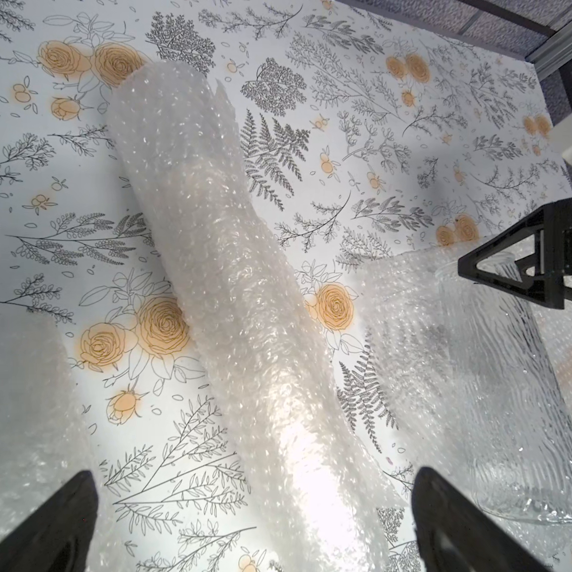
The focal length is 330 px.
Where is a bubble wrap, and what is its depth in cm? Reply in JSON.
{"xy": [316, 480], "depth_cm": 18.5}
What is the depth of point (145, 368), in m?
0.22
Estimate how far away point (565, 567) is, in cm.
33.4
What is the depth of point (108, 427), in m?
0.21
